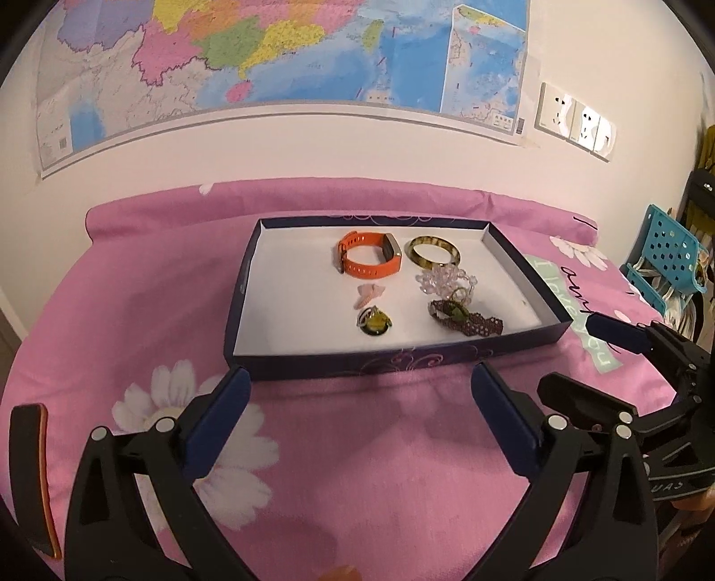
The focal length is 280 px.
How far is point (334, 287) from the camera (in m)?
0.257
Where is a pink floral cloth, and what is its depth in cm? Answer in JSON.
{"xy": [388, 477], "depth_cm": 13.6}
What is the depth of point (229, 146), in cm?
31.8
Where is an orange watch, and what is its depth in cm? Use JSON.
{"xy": [353, 238], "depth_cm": 30.1}
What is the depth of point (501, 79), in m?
0.283
